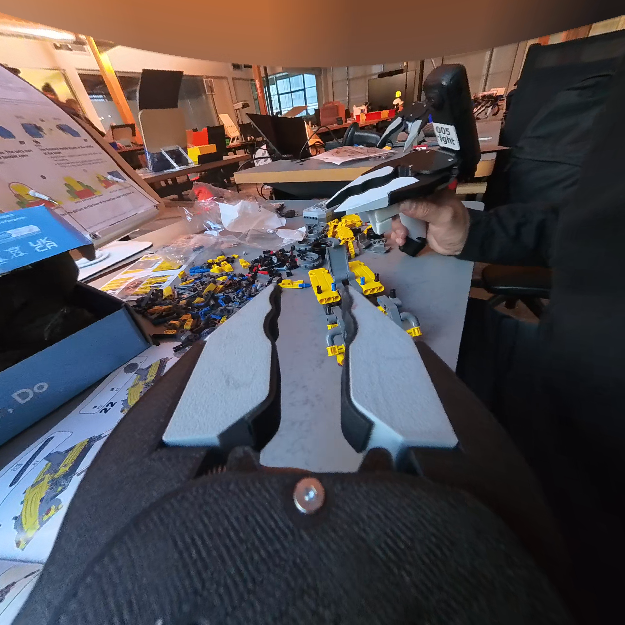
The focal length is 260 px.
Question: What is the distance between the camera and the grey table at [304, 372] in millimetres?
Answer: As far as I can tell, the grey table at [304, 372] is 237 millimeters from the camera.

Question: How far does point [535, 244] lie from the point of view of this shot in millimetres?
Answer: Seen from the camera, point [535, 244] lies at a depth of 338 millimeters.

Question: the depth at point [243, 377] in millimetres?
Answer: Along the camera's viewing axis, point [243, 377] is 79 millimeters out.

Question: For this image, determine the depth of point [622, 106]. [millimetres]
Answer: The distance between the lens and point [622, 106] is 178 millimeters.

